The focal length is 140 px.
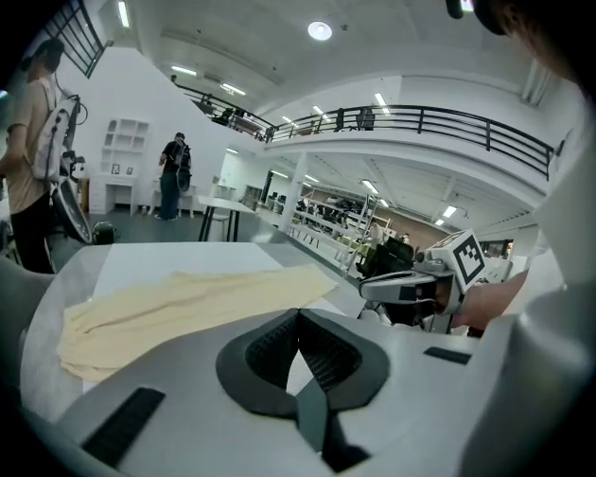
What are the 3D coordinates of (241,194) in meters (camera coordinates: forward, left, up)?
(6.249, 2.614, 2.051)

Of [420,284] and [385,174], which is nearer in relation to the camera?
[420,284]

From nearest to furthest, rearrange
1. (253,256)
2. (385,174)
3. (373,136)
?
(253,256) → (373,136) → (385,174)

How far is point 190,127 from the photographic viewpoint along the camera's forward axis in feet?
7.586

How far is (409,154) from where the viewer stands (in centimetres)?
190.8

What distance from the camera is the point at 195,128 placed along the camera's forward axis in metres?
2.402

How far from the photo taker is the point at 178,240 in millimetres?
1852

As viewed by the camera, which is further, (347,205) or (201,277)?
(347,205)

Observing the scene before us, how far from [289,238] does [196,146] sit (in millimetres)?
3346

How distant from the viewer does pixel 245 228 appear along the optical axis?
3.579 m

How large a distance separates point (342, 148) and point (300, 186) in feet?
5.192

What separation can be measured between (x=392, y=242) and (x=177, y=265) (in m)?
1.779

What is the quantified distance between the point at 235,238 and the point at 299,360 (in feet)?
6.008

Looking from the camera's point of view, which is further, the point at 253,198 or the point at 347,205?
the point at 253,198

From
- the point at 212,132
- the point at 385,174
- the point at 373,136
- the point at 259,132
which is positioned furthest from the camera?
the point at 259,132

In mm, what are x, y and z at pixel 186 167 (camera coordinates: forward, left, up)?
(2194, 2150, 1370)

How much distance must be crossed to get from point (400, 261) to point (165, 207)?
383.4cm

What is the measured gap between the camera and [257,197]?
264.95 inches

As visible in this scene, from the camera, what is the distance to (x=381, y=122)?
245.8 cm

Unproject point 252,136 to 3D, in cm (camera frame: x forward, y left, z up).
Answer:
(475.5, 178.2, 397.3)

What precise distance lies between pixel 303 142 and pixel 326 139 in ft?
2.932

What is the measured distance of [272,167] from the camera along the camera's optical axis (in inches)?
248.60

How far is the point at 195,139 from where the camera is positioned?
2519 millimetres
